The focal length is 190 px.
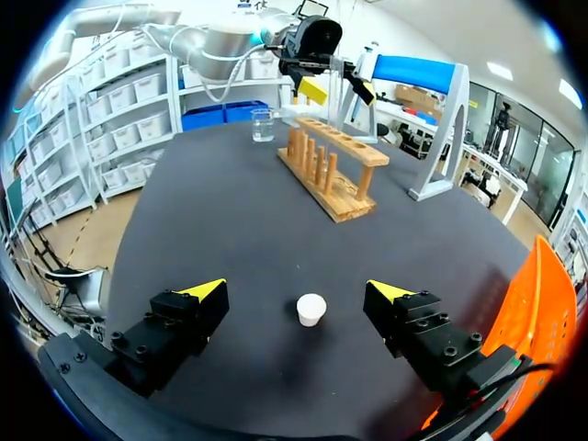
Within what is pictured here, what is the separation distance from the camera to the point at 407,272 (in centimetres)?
18.3

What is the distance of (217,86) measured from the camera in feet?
4.493

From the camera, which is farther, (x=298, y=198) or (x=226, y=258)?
(x=298, y=198)

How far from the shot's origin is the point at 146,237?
20.3 cm

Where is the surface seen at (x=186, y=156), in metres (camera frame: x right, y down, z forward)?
(-0.279, -0.146, 0.415)

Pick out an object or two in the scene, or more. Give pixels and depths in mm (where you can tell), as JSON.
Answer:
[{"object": "beaker", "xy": [264, 124]}, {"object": "small white stopper", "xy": [311, 310], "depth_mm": 128}]

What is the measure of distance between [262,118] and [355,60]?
2.782 metres

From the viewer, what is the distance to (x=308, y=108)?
629mm

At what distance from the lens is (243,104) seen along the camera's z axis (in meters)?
1.956

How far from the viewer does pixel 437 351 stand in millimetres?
40

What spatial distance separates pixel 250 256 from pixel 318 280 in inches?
2.93

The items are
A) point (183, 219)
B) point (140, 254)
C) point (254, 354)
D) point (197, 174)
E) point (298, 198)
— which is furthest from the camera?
point (197, 174)

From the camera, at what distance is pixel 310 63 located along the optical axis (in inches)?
9.28

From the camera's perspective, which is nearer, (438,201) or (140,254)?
(140,254)

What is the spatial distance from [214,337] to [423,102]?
402.9 centimetres

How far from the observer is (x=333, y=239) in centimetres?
22.1

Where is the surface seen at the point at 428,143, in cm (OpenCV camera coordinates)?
(225.4, -122.4, 263.3)

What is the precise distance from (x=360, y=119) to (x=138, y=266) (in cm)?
318.6
